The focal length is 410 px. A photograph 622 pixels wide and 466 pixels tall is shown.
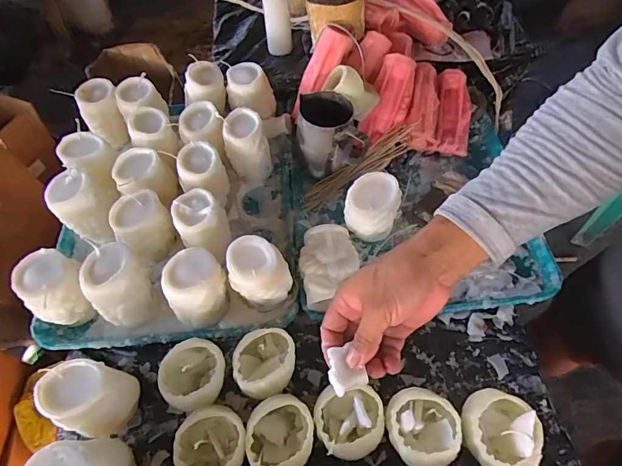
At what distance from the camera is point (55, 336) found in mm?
530

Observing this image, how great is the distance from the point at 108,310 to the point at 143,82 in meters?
0.362

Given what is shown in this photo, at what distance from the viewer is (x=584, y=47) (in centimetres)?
185.8

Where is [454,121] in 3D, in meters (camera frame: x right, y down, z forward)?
(0.233, -0.181, 0.662)

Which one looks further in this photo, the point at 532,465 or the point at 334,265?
the point at 334,265

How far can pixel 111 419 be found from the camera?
43.0cm

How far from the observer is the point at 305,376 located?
0.510m

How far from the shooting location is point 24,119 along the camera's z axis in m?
1.364

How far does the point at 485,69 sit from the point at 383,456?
619 millimetres

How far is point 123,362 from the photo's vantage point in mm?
519

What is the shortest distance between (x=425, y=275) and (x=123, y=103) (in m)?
0.529

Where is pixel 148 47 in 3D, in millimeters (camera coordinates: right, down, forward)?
(-444, -505, 1113)

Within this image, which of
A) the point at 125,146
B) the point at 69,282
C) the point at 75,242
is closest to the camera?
the point at 69,282

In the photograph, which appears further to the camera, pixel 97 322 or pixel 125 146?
pixel 125 146

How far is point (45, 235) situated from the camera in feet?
3.422

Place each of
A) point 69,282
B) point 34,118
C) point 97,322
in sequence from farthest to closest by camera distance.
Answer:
point 34,118
point 97,322
point 69,282

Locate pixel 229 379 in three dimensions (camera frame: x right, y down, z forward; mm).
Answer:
(-102, 184, 510)

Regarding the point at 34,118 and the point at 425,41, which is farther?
the point at 34,118

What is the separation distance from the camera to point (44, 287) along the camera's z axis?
460 millimetres

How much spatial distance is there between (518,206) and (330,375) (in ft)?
0.723

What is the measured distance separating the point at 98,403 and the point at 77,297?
0.512ft

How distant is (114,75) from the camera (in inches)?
45.15

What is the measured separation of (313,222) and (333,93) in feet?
0.638
